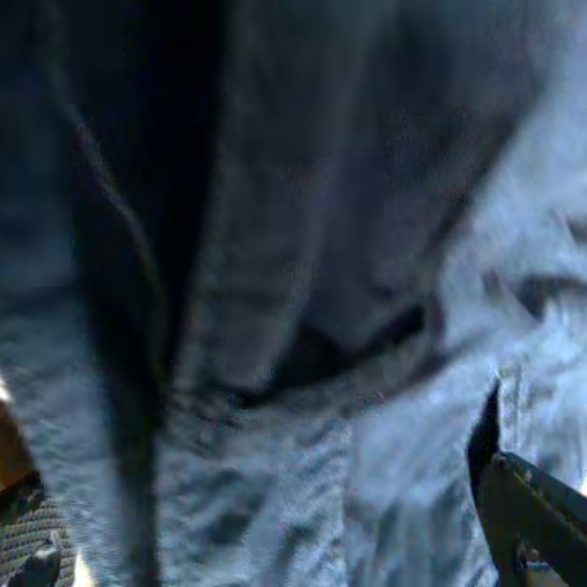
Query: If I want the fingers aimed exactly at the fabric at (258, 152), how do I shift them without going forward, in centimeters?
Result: 0.3 cm to the left and 5.5 cm up.
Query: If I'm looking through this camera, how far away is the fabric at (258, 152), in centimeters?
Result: 8.8 cm.
